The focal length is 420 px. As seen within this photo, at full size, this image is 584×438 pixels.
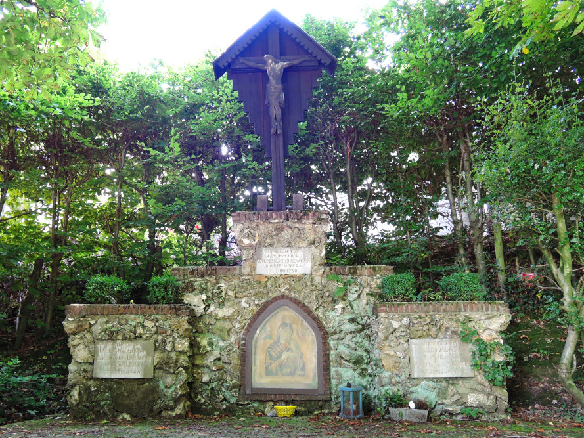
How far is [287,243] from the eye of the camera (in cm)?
689

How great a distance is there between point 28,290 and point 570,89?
11268 millimetres

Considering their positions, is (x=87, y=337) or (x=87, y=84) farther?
(x=87, y=84)

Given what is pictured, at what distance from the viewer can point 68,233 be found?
854cm

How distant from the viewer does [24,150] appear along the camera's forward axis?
9.11m

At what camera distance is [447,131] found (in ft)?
29.6

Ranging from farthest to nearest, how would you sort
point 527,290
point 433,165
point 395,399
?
1. point 433,165
2. point 527,290
3. point 395,399

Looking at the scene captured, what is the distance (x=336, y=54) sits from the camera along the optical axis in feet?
32.6

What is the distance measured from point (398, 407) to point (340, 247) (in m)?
4.06

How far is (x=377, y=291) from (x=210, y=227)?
15.6 ft

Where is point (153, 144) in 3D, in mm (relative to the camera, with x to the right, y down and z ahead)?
(-3262, -1749, 9771)

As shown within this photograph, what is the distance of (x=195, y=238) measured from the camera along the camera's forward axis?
10373mm

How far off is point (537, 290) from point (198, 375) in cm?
635

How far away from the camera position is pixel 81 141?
29.8ft

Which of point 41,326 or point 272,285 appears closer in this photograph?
point 272,285

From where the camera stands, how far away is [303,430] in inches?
214

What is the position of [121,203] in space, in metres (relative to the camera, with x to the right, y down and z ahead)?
(-4.18, -0.37, 10.19)

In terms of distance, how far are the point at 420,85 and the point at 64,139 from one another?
7783 mm

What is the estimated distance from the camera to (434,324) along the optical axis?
6236 mm

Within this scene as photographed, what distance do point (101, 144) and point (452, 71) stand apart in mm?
7680

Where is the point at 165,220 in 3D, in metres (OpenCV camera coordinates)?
(-2.83, 0.04, 9.30)

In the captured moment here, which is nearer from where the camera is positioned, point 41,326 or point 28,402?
point 28,402

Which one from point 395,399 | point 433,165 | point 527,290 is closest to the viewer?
point 395,399
